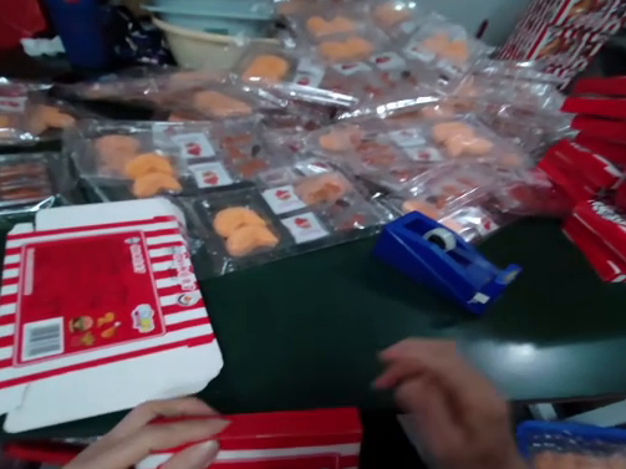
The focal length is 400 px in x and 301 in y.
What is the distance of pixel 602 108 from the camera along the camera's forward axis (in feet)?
1.491

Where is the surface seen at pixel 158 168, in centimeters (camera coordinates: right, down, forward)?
(-18.6, -10.5, 51.1)

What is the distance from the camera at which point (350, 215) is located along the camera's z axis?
1.609ft

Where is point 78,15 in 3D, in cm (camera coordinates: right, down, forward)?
(-40.5, -50.6, 76.4)

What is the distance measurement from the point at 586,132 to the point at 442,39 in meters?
0.354

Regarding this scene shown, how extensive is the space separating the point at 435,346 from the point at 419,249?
0.581ft

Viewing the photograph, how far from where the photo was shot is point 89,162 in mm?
523

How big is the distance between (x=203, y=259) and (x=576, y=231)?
1.605ft

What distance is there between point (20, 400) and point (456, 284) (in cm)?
37.8

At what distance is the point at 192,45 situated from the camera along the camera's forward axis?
794 mm

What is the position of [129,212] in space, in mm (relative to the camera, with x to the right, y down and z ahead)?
(-198, -30, 457)

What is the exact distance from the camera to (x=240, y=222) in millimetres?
464

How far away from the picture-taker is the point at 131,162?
0.516 meters

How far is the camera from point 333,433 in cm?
23.2

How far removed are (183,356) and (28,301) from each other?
150 millimetres

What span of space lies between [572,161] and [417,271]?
0.346 meters

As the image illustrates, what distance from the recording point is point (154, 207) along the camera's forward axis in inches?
18.39

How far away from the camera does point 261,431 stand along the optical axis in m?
0.230
